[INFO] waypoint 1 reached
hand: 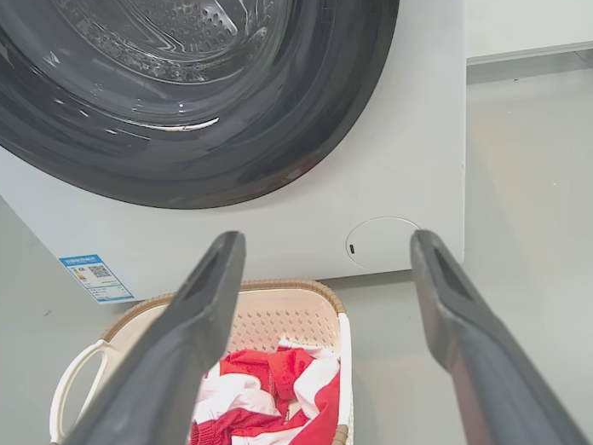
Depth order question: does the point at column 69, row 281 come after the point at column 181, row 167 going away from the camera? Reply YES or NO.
YES

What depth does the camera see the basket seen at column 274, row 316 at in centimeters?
50.8

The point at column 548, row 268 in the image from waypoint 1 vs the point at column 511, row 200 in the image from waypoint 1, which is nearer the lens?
point at column 548, row 268 in the image from waypoint 1

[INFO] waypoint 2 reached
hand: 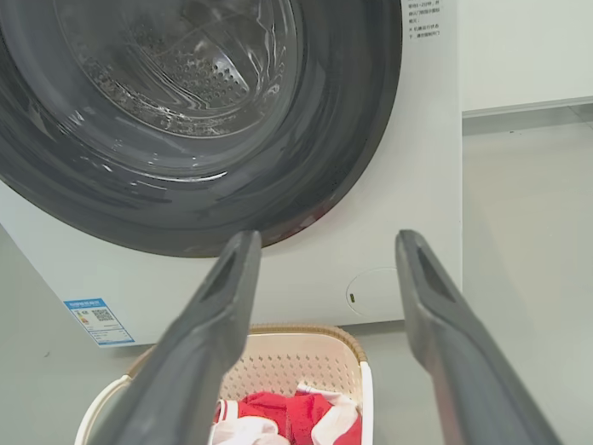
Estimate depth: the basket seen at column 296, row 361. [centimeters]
51.6

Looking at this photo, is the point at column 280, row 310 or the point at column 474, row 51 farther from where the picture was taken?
point at column 474, row 51

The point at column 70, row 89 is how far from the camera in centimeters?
50.4

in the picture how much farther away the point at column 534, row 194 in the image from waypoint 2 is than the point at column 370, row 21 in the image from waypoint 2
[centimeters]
44.3

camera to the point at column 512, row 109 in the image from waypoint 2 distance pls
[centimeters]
100.7

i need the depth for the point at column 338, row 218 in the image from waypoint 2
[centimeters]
51.3

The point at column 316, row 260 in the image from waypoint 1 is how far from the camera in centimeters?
58.2

